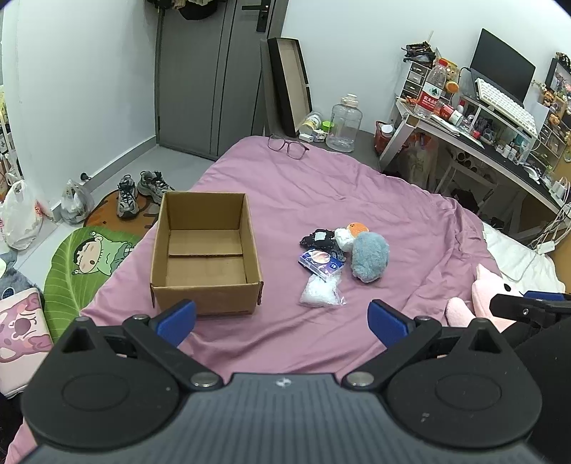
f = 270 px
Of point 109,132 and point 315,333, nearest the camera position is point 315,333.
In terms of distance to the camera, between point 429,238 and point 468,185 the larger belongs to point 468,185.
By my estimate, point 184,131 is 60.3 inches from the camera.
From the viewpoint of this photo, point 369,183 is 29.4 inches away.
The scene depth at point 278,104 is 36.7 inches.
